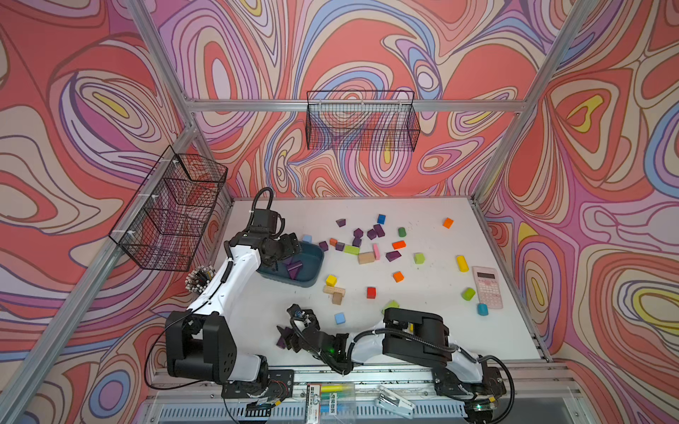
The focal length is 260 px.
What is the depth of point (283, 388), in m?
0.736
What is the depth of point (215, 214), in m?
1.158
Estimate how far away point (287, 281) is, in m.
0.921
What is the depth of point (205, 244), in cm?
107.0
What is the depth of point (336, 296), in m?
0.902
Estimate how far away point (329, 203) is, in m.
1.239
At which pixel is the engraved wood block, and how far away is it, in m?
(329, 289), 0.922 m
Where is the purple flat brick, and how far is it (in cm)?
(391, 256), 101.8 cm
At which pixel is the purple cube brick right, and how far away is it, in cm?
(379, 231), 109.6 cm
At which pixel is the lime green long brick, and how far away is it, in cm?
(353, 249), 104.3 cm
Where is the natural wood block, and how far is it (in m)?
(364, 258), 1.010 m
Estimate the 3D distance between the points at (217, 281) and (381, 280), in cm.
61.3
